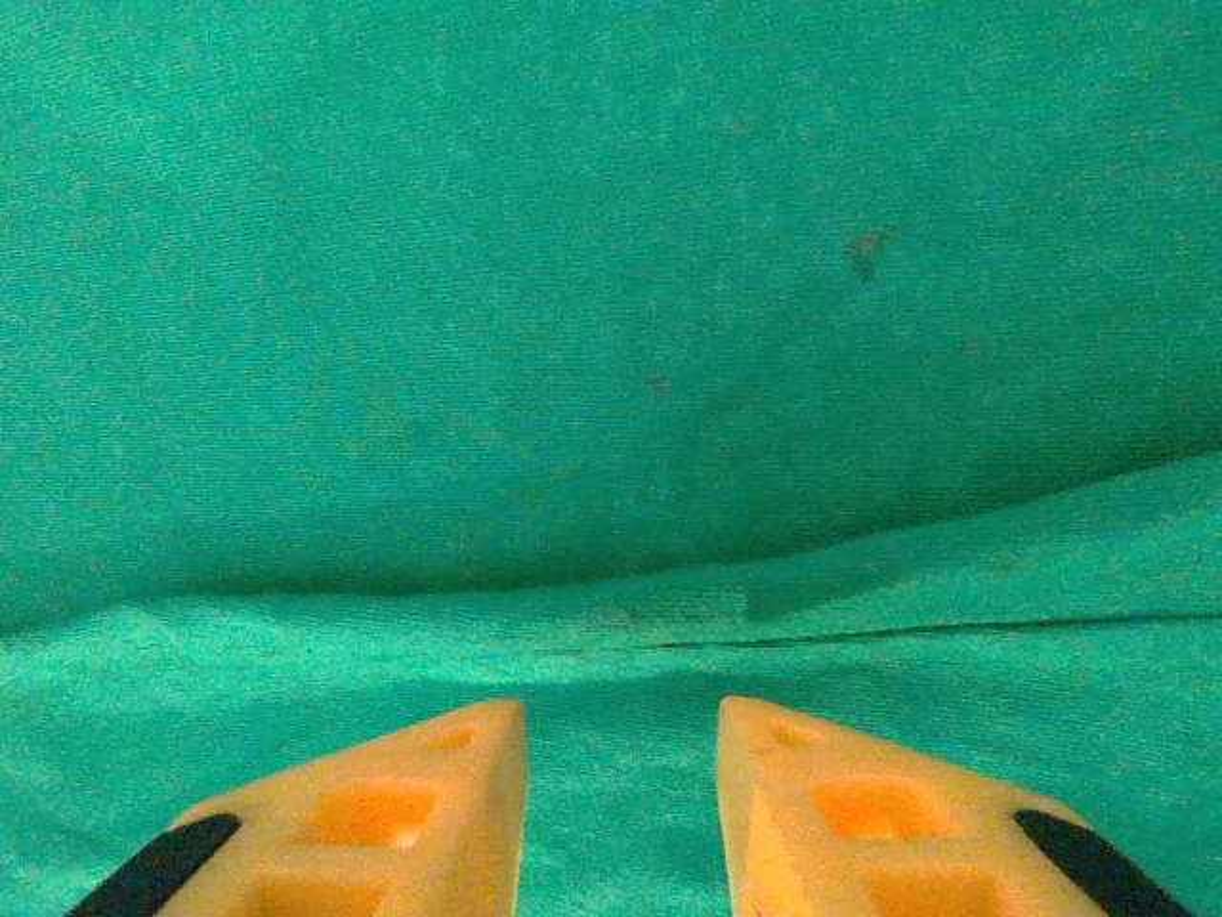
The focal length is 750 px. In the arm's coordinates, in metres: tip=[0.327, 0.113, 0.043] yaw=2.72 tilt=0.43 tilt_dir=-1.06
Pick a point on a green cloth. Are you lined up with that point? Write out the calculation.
Green cloth: pixel (468, 352)
Where the gripper would land: (671, 655)
Error right in the picture ≈ -0.033 m
Error up in the picture ≈ 0.045 m
Picture right, in the arm's axes = (cos(yaw), sin(yaw)) = (cos(2.72), sin(2.72)) = (-0.912, 0.409)
Picture up, in the arm's axes = (-sin(yaw), cos(yaw)) = (-0.409, -0.912)
Move = error right × picture right + error up × picture up = -0.033 × (-0.912, 0.409) + 0.045 × (-0.409, -0.912) = (0.012, -0.055) m
Target = tip + move = (0.327, 0.113) + (0.012, -0.055) = (0.339, 0.058) m
Distance to move = √(0.012² + (-0.055)²) = 0.056 m
Lined up (within 0.02 m)? 0.056 ≥ 0.02, so no
